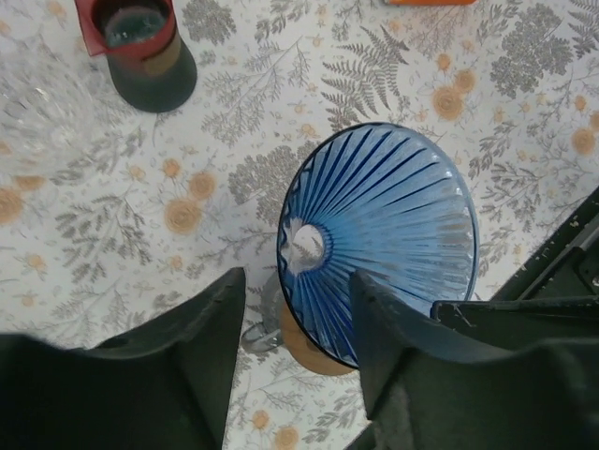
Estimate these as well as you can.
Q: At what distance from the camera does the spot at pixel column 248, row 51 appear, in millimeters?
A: 431
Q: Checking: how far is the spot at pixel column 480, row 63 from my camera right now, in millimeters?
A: 492
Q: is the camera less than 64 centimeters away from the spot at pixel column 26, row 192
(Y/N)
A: Y.
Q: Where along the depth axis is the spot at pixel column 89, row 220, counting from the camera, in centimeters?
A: 39.1
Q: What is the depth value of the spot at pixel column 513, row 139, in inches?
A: 19.6
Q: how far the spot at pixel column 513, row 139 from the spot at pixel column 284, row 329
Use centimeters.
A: 41.3
